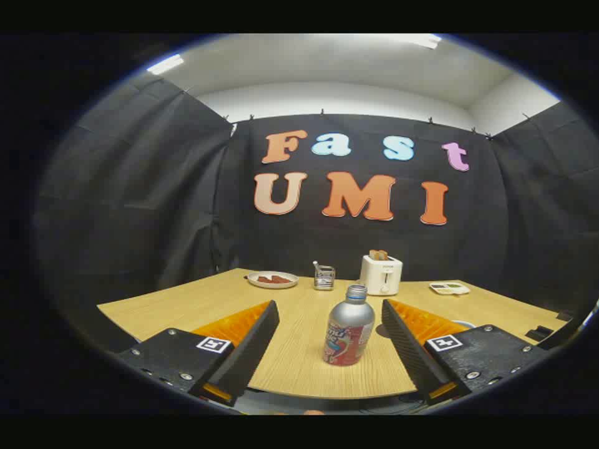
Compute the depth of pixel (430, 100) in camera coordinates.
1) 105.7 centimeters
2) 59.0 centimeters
1) 105.7 centimeters

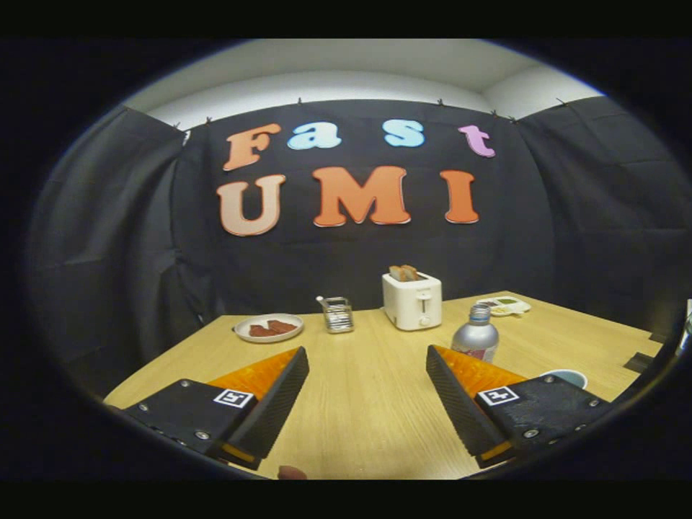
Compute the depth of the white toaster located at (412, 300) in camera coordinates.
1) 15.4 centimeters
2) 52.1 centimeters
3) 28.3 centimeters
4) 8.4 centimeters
2) 52.1 centimeters

